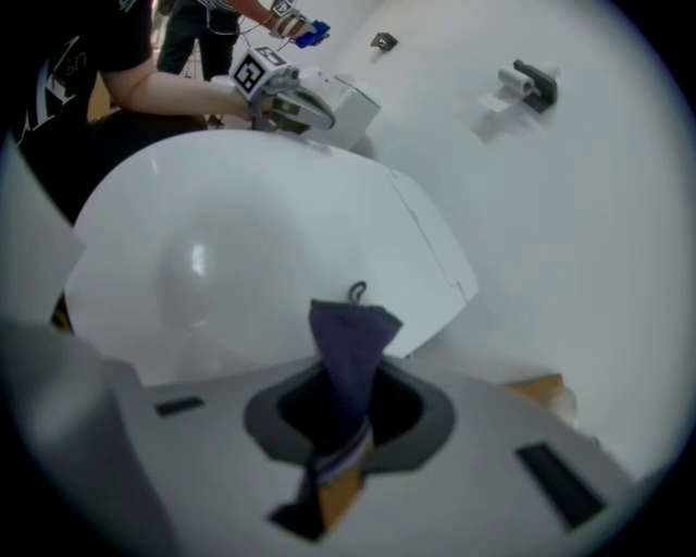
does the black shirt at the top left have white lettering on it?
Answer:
yes, there's white lettering on the black shirt.
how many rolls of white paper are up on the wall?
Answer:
there's one roll of white paper on the wall.
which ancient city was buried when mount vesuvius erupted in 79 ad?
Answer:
pompeii was buried by the eruption of mount vesuvius.
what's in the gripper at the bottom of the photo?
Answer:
a dark bluish-purple cloth
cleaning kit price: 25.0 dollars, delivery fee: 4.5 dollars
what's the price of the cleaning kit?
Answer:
25.0 dollars
Quick one: depth of the lid seen at (239, 251)?
Answer:
Close to 4.8 inches.
